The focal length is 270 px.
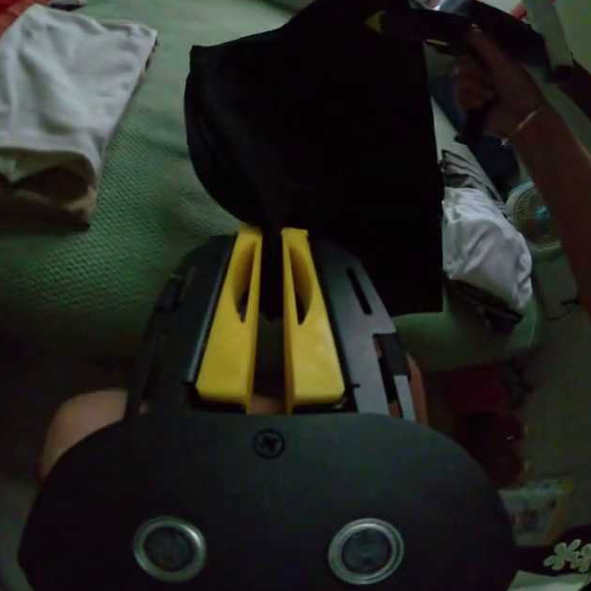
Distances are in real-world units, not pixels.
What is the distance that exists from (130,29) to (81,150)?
1.124 ft

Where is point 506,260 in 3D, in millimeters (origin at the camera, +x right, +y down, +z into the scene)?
(541, -61, 559)

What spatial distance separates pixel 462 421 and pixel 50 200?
1.94 meters

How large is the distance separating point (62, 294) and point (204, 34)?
2.740 feet

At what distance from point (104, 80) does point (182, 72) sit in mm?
236

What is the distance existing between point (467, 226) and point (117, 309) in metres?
0.70

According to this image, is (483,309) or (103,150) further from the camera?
(483,309)

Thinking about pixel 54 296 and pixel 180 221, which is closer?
pixel 54 296

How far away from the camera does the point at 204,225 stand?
0.38m

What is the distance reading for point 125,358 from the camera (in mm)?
343

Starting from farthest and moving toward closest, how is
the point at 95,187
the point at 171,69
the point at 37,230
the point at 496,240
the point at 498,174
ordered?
1. the point at 498,174
2. the point at 496,240
3. the point at 171,69
4. the point at 95,187
5. the point at 37,230

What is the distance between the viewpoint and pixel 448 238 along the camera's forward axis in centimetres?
56.3

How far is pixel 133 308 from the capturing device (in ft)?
1.04

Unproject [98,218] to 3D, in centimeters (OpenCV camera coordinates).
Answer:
(-28.2, -9.9, 30.1)

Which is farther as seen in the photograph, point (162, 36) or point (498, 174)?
point (498, 174)

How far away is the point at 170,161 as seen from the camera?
1.220ft

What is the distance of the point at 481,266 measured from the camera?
533mm

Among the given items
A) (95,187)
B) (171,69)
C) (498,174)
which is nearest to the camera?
(95,187)

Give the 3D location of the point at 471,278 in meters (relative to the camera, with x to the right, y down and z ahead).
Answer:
(0.409, -0.022, 0.547)

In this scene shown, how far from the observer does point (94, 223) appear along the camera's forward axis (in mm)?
297

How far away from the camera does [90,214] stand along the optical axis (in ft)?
0.93

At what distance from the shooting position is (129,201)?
33.0 cm

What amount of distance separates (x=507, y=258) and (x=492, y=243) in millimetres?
77
